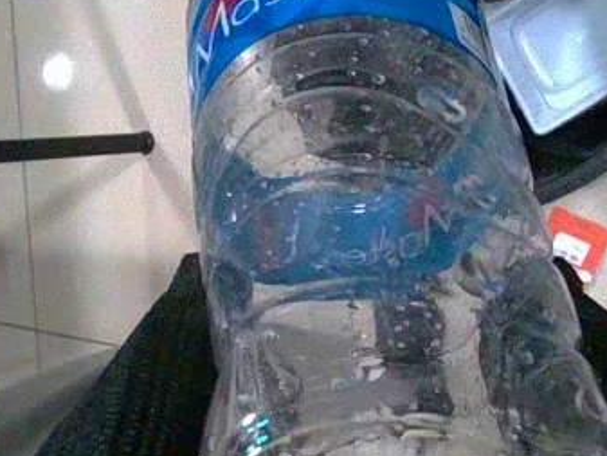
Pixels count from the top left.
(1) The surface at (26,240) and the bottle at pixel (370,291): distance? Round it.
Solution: Close to 1.05 metres.
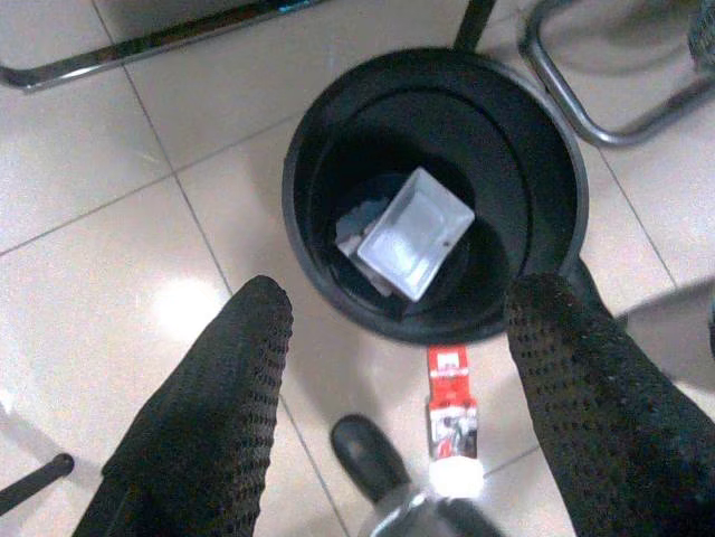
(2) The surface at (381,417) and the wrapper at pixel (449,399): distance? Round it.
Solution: Close to 0.09 metres.
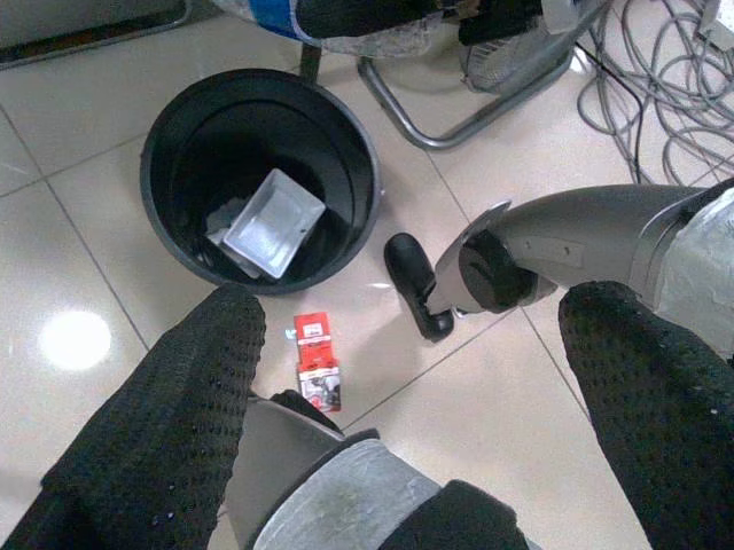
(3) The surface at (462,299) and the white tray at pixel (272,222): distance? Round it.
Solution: Close to 0.32 metres.
